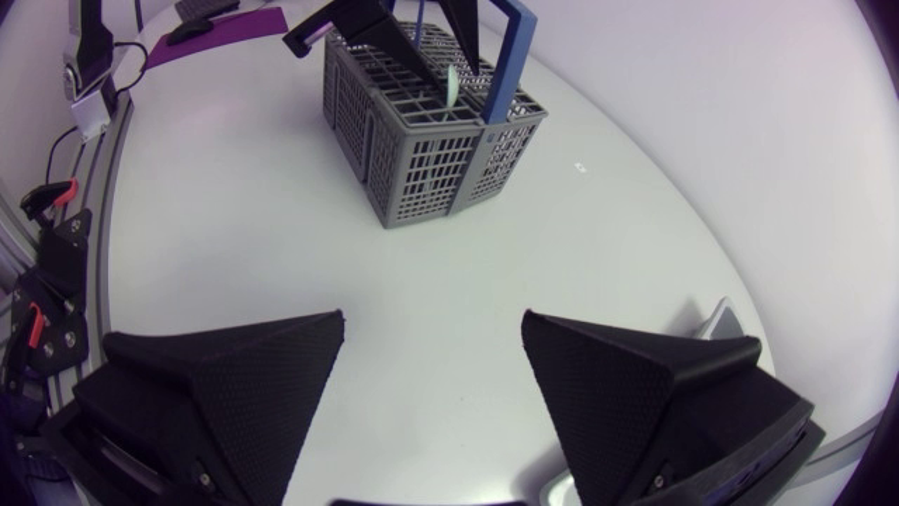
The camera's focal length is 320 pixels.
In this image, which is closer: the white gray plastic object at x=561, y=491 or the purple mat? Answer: The white gray plastic object
